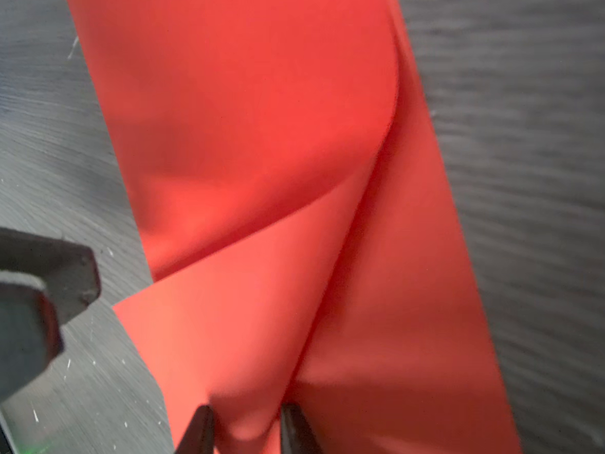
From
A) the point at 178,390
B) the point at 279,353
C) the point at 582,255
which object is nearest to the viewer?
the point at 582,255

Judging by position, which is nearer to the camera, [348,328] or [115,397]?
[348,328]

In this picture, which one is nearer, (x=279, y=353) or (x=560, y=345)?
(x=560, y=345)

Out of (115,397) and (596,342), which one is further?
(115,397)

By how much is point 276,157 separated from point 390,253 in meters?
0.031

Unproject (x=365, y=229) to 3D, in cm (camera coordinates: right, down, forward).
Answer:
(1.2, 0.0, 7.2)

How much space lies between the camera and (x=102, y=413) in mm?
175

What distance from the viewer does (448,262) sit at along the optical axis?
6.7cm

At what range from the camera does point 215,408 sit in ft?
0.307

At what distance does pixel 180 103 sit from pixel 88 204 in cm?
8.9

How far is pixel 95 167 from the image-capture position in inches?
5.34

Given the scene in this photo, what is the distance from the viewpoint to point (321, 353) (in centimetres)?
8.3

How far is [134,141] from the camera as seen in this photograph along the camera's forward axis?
0.354ft

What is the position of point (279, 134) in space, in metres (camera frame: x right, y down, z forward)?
(-0.006, -0.019, 0.075)

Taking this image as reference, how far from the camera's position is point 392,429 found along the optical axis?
7.7 cm

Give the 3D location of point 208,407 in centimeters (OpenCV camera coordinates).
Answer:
(-2.5, 4.4, 8.8)

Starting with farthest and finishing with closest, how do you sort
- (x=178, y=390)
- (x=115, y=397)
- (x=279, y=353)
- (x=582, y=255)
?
(x=115, y=397) → (x=178, y=390) → (x=279, y=353) → (x=582, y=255)

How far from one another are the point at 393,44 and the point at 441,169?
0.022 meters

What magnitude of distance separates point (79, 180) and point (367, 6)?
14.3 centimetres

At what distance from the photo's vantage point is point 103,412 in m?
0.173

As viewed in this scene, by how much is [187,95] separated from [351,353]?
7.2 cm

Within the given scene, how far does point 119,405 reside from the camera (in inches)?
6.34

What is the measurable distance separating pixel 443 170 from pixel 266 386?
6.1 centimetres
